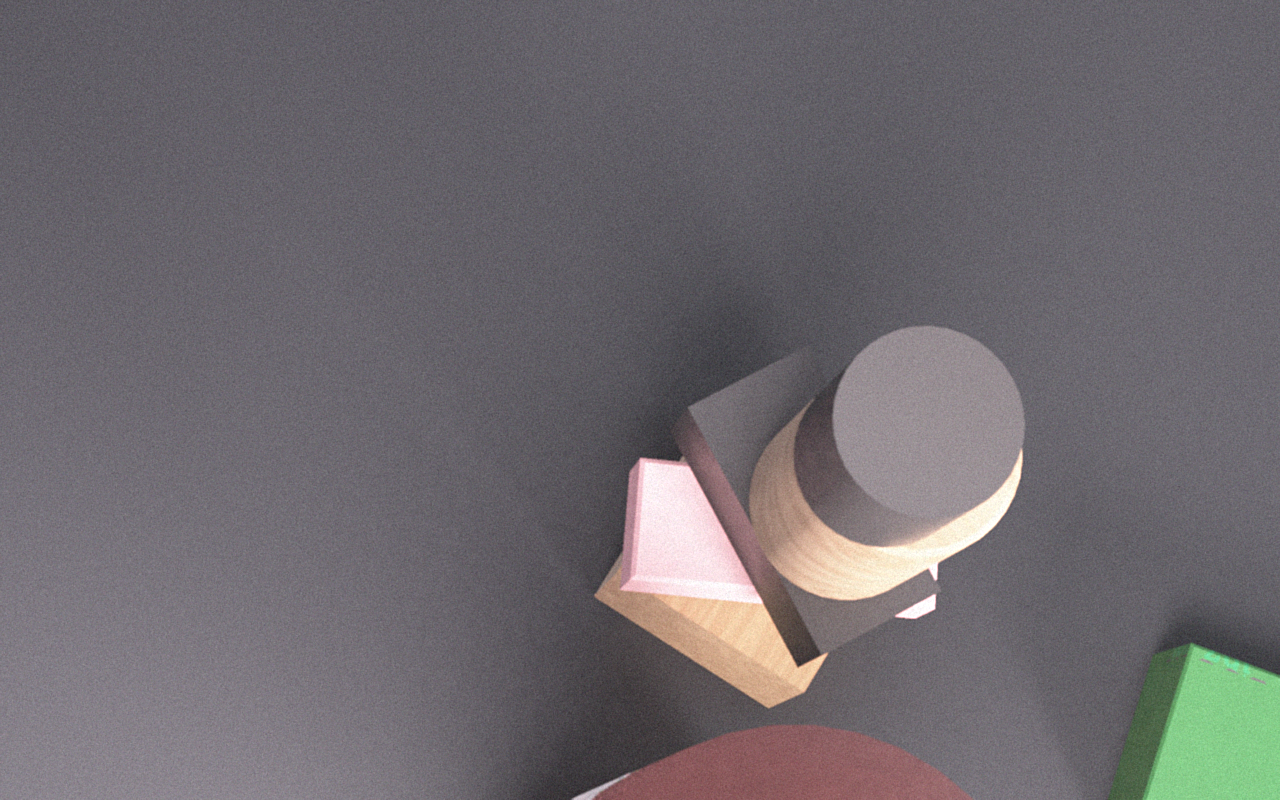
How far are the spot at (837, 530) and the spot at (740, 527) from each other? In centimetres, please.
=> 9.3 centimetres
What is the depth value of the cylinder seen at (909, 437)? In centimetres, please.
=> 53.6 centimetres
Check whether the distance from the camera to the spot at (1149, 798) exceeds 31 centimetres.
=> yes
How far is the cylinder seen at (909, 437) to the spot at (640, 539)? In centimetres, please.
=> 15.3 centimetres
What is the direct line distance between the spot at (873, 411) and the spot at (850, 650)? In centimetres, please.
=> 23.0 centimetres
